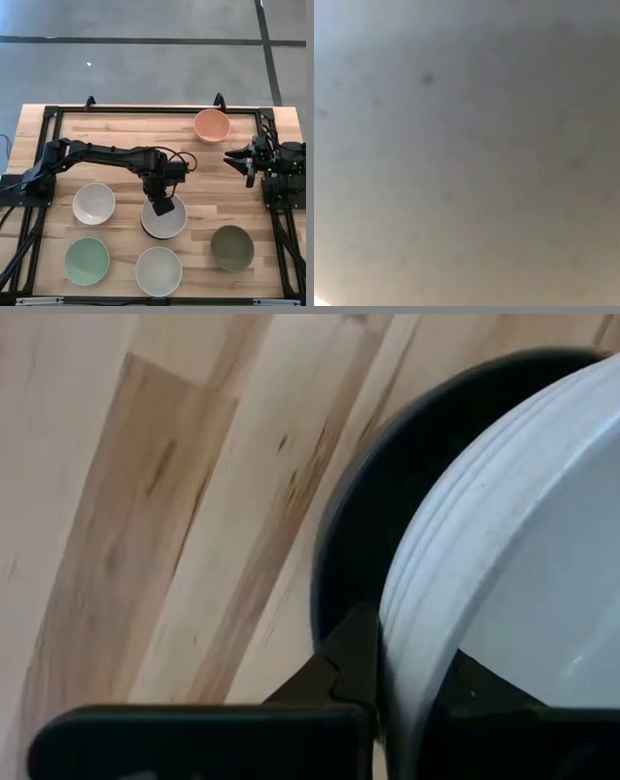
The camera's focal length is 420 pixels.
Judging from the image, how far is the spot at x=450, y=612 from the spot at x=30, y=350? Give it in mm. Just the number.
175

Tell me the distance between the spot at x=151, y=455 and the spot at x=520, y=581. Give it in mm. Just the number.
147

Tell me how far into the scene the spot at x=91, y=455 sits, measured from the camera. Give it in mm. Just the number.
174

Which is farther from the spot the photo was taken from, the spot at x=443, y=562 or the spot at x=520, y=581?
spot at x=520, y=581

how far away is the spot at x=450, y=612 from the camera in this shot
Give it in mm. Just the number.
65

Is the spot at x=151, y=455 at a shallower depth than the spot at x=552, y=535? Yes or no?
no

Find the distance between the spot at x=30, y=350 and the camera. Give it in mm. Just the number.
160

